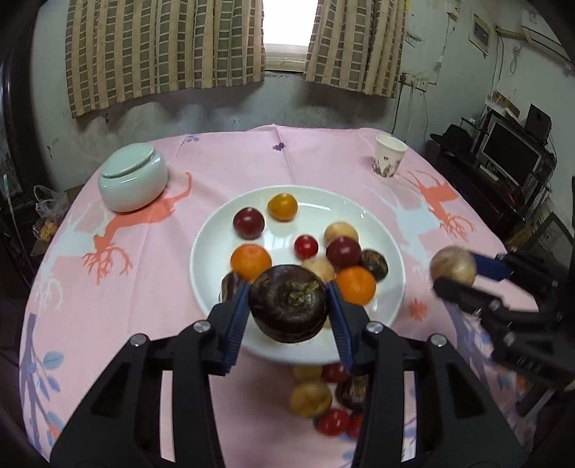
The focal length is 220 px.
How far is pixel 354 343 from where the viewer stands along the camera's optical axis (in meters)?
0.072

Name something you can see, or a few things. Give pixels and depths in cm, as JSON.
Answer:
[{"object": "pink printed cloth", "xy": [150, 288], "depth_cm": 22.3}, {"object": "dark purple wrinkled fruit", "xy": [287, 304], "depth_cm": 10.1}]

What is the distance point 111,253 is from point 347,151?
1.727 ft

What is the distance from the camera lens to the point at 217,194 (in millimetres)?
350

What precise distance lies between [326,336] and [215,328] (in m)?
0.161

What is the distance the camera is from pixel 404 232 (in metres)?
0.334

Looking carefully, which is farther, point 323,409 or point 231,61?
point 231,61

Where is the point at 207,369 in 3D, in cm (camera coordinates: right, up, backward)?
(-2.8, -5.0, -6.3)

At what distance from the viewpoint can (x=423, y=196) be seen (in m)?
0.399

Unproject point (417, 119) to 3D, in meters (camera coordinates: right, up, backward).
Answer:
(0.772, 0.648, -1.031)

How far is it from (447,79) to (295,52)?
95.9 centimetres

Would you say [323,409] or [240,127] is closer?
[323,409]

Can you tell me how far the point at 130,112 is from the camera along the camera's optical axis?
28.03 inches

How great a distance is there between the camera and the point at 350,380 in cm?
16.5

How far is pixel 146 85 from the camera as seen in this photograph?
2.095 feet

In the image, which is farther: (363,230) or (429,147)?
(429,147)

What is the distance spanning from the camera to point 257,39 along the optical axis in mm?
622

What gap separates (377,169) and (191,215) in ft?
1.224
